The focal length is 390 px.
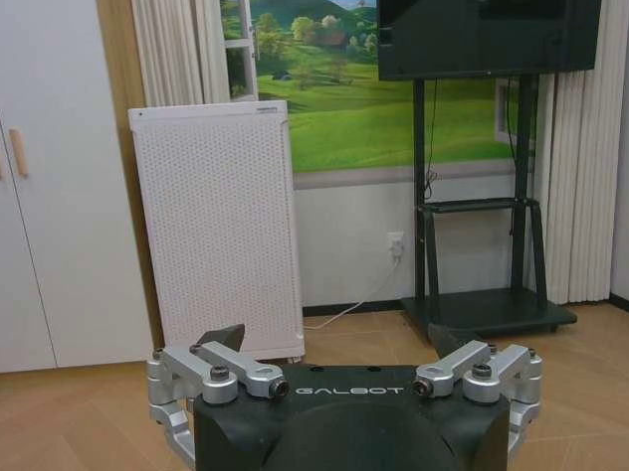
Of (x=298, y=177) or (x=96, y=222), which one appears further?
(x=298, y=177)

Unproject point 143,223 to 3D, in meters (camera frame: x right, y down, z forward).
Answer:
(-0.664, -0.048, 1.529)

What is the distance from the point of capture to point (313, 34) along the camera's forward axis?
182.0cm

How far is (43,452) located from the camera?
120.5 centimetres

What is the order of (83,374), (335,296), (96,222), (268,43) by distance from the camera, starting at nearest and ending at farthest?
(96,222), (83,374), (268,43), (335,296)

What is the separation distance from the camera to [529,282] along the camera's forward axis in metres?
2.04

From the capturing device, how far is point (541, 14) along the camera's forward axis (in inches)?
63.89

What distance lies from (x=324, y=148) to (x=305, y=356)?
98.3 cm

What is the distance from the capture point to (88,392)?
150.7cm

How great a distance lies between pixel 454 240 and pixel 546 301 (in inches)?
20.12

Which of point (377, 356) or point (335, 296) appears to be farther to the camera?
point (335, 296)

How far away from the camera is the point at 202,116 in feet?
4.51

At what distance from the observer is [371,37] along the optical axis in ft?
6.01

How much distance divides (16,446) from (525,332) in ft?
6.59

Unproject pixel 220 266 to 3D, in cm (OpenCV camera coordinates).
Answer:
(-35.5, 11.9, 148.6)

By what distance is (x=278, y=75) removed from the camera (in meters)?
1.85

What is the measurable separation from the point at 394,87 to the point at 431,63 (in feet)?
0.90

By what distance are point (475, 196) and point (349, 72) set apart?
34.82 inches

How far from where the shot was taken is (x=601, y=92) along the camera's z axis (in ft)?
5.88

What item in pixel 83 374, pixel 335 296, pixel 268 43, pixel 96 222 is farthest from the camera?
pixel 335 296

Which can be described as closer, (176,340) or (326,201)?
(176,340)

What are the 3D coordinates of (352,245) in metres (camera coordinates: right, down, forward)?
(0.199, 0.055, 2.036)

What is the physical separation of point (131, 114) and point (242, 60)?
2.225 feet
